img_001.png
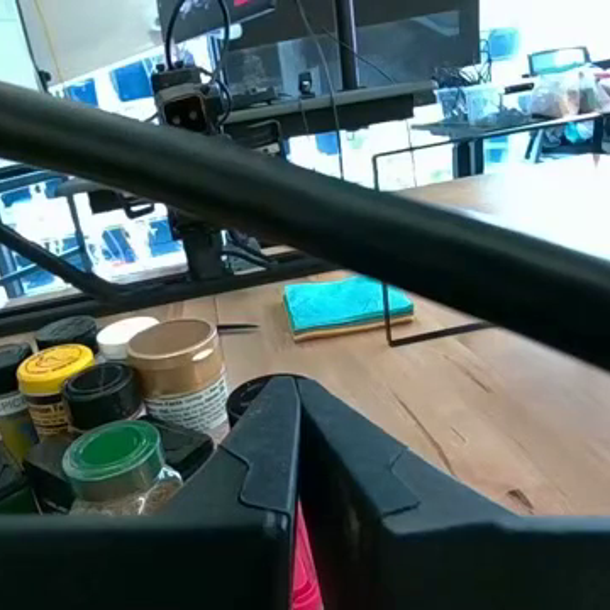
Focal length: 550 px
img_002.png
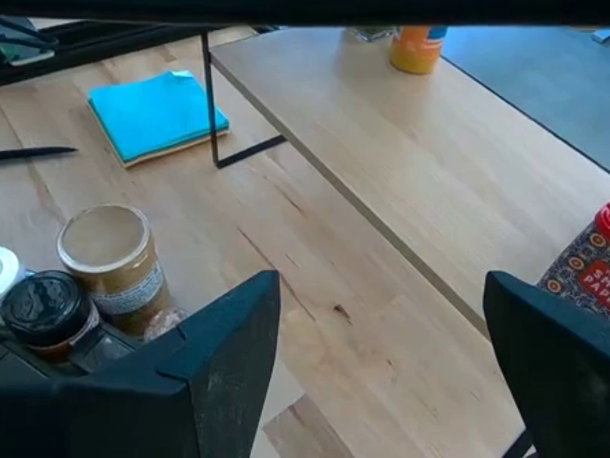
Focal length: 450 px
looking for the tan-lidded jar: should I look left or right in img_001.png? left
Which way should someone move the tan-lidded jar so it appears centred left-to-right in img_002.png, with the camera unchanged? right
